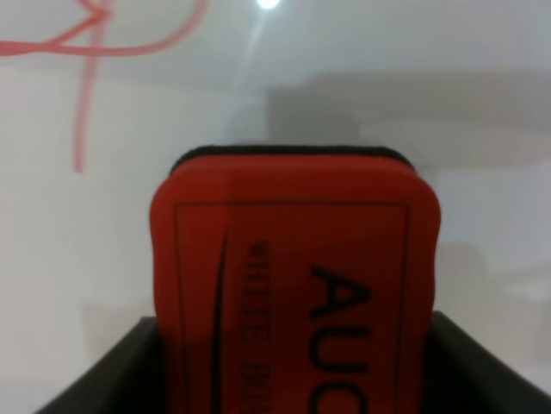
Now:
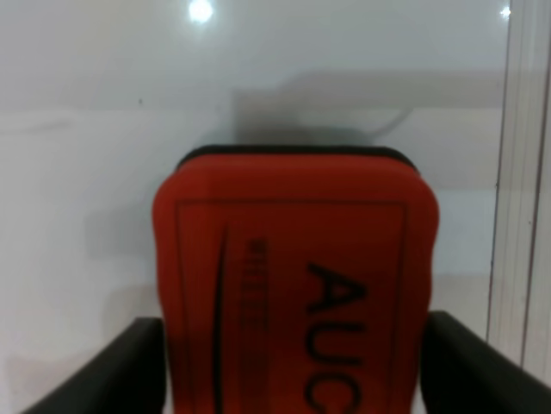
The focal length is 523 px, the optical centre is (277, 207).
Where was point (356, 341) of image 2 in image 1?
moved
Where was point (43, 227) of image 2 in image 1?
hidden
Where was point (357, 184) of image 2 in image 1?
moved
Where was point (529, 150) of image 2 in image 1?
out of view
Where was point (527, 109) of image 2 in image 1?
out of view
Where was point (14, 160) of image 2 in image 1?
hidden
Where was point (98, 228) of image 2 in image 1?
hidden
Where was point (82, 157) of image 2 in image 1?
hidden
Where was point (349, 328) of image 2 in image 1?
moved
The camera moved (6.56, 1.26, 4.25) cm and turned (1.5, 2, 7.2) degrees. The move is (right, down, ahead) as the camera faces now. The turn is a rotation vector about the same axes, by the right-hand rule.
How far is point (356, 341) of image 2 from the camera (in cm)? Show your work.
In image 1: it moved, so can't triangulate
Depth: about 11.5 cm
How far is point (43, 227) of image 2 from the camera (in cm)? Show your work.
In image 1: hidden, so can't triangulate
Depth: about 14.1 cm
